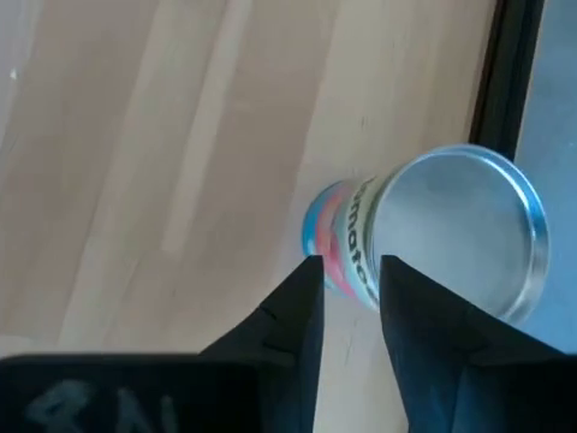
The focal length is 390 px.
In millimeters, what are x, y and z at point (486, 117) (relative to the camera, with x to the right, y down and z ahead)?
(122, -61, 232)

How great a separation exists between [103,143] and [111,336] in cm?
9.8

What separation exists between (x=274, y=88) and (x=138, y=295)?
5.25 inches

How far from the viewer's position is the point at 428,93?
236 millimetres

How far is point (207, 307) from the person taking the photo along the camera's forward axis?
210 mm

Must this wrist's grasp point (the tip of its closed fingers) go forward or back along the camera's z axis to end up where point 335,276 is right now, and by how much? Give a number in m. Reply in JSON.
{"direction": "forward", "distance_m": 0.056}

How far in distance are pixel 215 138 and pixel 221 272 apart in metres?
0.072

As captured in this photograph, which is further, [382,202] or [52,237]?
[52,237]

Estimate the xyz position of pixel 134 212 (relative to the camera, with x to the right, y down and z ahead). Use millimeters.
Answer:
(-80, -2, 207)

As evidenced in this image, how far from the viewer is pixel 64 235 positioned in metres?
0.201

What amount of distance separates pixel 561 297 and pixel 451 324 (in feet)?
4.613

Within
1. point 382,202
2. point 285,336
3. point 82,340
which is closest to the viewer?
point 285,336

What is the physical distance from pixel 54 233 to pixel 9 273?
2.7 centimetres

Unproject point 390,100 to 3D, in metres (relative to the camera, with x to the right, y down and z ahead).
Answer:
(0.061, -0.070, 0.232)

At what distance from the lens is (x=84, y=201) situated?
0.668ft

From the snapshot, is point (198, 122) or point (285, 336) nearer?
point (285, 336)

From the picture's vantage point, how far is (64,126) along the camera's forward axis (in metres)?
0.204

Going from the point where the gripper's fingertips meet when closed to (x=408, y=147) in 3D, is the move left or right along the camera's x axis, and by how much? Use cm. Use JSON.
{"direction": "right", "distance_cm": 5.5}

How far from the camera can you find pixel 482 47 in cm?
24.3

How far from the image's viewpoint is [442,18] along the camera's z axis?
24.0 centimetres

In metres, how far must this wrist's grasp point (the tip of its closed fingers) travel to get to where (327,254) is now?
0.062

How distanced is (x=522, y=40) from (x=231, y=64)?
181mm

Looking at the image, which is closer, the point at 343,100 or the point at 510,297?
the point at 510,297

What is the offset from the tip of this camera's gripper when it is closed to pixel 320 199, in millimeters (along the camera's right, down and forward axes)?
(0, -28, 101)

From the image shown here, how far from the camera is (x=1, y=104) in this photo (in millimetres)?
200

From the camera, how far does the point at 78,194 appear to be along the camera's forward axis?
20.3 cm

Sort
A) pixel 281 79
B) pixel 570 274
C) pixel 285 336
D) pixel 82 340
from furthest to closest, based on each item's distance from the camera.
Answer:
1. pixel 570 274
2. pixel 281 79
3. pixel 82 340
4. pixel 285 336
